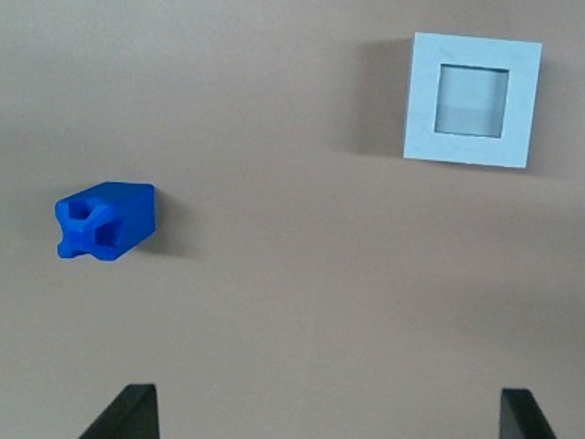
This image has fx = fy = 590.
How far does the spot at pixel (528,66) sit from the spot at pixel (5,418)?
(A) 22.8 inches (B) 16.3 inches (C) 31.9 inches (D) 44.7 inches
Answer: (A)
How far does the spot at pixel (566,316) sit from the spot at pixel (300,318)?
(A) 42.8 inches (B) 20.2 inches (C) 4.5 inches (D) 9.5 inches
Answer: (D)
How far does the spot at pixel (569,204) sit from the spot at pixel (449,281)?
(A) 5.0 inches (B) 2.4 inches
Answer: (A)
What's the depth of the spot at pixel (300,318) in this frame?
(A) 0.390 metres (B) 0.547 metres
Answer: (B)
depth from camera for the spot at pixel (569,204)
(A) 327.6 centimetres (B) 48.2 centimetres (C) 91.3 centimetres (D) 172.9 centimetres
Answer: (B)
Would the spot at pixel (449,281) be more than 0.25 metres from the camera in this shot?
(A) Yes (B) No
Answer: (A)
